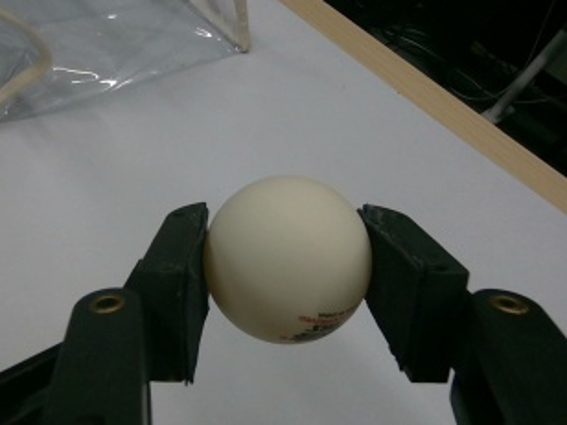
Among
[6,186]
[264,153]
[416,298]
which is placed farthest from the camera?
[264,153]

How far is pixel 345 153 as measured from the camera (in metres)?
0.342

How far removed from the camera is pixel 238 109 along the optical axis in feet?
1.118

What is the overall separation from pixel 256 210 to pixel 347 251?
0.068ft

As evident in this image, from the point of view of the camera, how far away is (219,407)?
20.4cm

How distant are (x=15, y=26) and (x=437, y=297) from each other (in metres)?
0.272

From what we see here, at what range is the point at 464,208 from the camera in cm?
33.9

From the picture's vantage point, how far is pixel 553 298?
306 mm

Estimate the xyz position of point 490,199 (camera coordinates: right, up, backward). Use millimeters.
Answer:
(175, 11, -353)

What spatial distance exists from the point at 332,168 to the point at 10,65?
27.3cm

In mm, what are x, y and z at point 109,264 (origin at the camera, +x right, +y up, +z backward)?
(-104, -31, -231)

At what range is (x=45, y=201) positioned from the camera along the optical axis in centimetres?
24.4

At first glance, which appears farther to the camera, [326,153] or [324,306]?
[326,153]

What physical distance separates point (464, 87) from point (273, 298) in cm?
180.5

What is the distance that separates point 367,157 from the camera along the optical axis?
1.136 feet

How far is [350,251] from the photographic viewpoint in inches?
3.33

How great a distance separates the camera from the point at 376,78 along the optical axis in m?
0.421

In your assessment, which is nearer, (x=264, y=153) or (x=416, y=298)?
(x=416, y=298)

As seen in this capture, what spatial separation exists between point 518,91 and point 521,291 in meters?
1.439

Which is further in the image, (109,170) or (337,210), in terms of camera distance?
(109,170)

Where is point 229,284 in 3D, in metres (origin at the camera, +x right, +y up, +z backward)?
(-0.011, -0.015, -0.083)

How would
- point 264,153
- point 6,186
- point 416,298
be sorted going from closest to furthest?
1. point 416,298
2. point 6,186
3. point 264,153

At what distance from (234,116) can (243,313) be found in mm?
272
